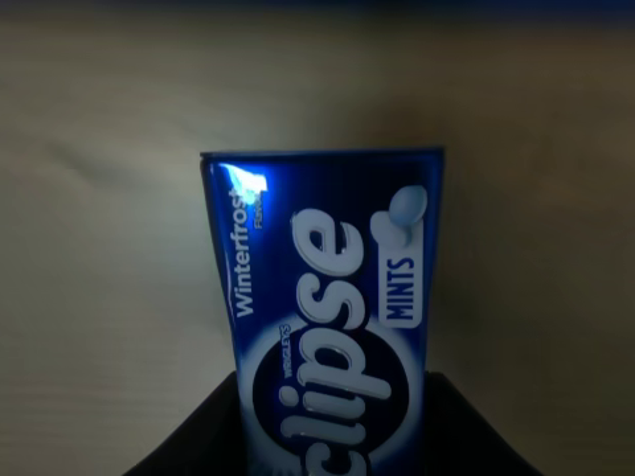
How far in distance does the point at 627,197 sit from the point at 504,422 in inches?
3.96

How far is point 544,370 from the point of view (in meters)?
0.166

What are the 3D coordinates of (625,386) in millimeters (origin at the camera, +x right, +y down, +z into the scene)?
(124, 60, 165)

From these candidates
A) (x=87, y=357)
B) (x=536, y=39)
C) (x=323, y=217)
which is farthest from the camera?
(x=87, y=357)

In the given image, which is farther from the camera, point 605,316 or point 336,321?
point 605,316

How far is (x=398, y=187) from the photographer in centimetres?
6.8

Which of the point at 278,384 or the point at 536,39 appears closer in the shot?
the point at 278,384

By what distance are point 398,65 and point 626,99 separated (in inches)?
3.40

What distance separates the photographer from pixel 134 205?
16.7 cm

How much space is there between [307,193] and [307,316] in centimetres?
2.0

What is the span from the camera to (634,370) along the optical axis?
0.538ft

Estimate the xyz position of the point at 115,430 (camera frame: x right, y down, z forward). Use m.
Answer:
(-0.081, 0.077, 0.178)

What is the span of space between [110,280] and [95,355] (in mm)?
31

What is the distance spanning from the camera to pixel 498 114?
0.157 meters

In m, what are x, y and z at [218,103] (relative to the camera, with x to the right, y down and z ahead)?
(-0.036, -0.049, 0.162)

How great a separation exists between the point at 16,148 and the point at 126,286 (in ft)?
0.212

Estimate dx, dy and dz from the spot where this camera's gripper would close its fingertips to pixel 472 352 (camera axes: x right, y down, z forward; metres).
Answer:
(0.055, 0.014, 0.068)

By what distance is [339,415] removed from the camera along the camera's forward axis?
7.4 cm

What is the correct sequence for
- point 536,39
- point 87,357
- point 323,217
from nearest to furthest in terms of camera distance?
point 323,217, point 536,39, point 87,357

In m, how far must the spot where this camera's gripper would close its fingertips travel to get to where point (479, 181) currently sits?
0.097

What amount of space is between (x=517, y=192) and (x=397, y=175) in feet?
0.366

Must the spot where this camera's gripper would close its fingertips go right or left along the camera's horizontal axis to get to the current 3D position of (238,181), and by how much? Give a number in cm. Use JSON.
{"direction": "left", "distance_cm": 1.9}

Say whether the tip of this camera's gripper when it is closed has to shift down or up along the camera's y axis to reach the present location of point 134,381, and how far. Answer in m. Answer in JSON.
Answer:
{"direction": "down", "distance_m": 0.025}

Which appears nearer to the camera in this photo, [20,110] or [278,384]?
[278,384]

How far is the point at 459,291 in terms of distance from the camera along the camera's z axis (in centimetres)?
16.5

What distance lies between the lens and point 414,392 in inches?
2.85

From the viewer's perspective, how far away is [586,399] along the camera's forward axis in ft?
0.545
